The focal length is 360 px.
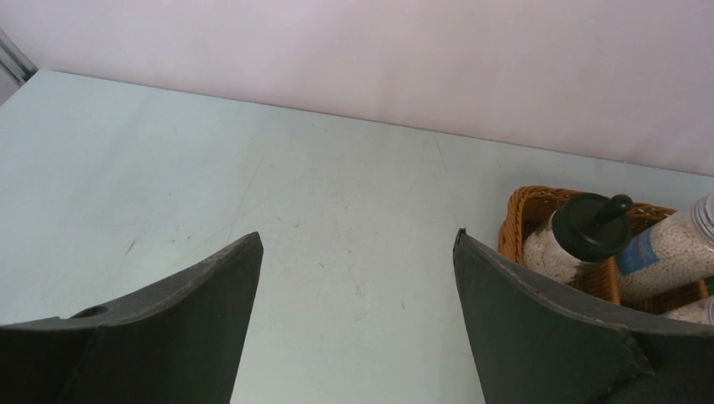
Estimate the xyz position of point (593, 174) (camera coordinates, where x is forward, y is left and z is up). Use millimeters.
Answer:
(511, -331, 39)

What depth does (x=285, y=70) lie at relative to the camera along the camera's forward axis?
51.9 centimetres

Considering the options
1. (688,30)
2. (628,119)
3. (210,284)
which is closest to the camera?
(210,284)

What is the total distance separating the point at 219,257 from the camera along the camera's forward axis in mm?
114

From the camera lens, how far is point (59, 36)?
0.55 metres

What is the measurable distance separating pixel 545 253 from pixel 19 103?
77.1 cm

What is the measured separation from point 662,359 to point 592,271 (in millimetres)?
369

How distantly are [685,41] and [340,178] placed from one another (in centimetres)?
41.3

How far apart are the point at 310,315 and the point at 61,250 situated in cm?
31.3

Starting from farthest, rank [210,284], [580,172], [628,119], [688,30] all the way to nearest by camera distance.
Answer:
[580,172]
[628,119]
[688,30]
[210,284]

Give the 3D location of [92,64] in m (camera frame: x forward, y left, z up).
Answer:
(0.582, 0.434, 0.223)

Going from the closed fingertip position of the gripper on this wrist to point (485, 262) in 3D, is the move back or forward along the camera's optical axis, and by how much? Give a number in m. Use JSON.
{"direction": "back", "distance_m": 0.036}

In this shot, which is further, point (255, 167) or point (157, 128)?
point (157, 128)

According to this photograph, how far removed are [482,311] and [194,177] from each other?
46.7 cm

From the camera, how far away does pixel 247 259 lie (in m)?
0.13

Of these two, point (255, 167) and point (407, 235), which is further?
point (255, 167)

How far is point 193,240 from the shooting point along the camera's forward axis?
44.2cm

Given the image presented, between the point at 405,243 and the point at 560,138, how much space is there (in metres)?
0.28

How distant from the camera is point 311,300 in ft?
1.33

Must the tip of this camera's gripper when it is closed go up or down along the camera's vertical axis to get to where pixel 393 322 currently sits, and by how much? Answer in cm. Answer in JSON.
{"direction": "down", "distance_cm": 11.5}

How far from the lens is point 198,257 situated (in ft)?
1.41

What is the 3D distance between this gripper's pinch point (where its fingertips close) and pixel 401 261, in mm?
294

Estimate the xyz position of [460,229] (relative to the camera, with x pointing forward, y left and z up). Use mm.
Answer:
(437, -121, -33)

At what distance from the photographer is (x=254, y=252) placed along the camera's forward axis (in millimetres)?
139

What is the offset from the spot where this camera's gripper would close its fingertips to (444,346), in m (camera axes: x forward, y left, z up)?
(0.234, -0.091, -0.136)

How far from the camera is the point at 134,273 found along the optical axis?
1.370 feet

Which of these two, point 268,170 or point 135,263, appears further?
point 268,170
